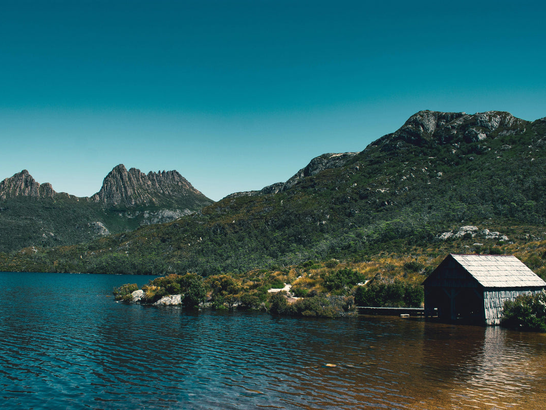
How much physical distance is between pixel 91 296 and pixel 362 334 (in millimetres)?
58725

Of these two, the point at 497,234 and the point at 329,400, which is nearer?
the point at 329,400

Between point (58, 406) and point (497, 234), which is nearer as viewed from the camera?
point (58, 406)

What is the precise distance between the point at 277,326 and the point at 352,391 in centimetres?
2131

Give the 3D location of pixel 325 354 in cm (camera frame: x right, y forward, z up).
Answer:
(359, 2594, -1035)

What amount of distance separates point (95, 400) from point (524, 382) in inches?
828

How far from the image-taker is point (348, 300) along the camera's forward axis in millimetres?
48484

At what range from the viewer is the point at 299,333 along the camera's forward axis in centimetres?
3456

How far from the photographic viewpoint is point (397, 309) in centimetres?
4789

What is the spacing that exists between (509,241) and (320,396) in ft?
221

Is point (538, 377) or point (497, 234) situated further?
point (497, 234)

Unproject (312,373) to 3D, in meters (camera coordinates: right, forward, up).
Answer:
(2.26, 21.31, -9.55)

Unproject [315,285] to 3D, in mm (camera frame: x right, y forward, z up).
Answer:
(6517, 57873, -12391)

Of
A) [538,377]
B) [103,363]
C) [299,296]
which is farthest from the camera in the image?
[299,296]

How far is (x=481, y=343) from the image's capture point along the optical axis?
29677mm

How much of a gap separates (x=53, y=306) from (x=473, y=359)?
55215 mm

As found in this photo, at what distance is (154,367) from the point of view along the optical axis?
74.6 ft

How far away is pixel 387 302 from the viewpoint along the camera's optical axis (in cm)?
5132

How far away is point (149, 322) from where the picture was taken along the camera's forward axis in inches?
1584

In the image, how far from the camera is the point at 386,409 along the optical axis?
15.6 m

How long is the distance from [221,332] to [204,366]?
11893 mm

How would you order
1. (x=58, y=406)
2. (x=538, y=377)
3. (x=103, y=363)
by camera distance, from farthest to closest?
(x=103, y=363) → (x=538, y=377) → (x=58, y=406)

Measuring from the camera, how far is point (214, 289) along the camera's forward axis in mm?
57978
